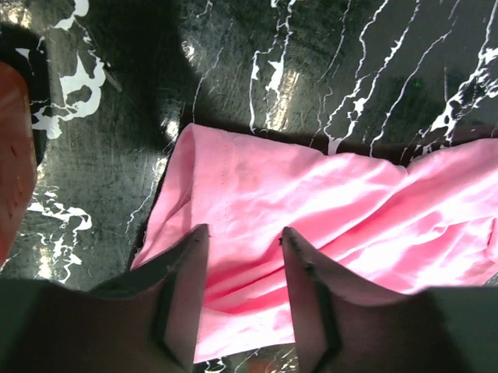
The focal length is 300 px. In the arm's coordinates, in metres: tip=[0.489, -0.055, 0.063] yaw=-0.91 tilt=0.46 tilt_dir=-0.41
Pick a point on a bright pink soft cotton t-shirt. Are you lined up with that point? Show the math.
Bright pink soft cotton t-shirt: pixel (381, 201)
Going straight down, the gripper lands at: (226, 194)
Offset right in the image ≈ 0.111 m
Offset up in the image ≈ -0.029 m
Image right, in the arm's axes = (cos(yaw), sin(yaw)) = (cos(-0.91), sin(-0.91)) = (0.614, -0.790)
Image up, in the arm's axes = (-sin(yaw), cos(yaw)) = (0.790, 0.614)
Move = offset right × image right + offset up × image up = 0.111 × (0.614, -0.790) + (-0.029) × (0.790, 0.614) = (0.045, -0.105) m
New position = tip + move = (0.489, -0.055) + (0.045, -0.105) = (0.534, -0.160) m
Length of the move = √(0.045² + (-0.105)²) = 0.114 m
Lined up (within 0.02 m)? 0.114 ≥ 0.02, so no
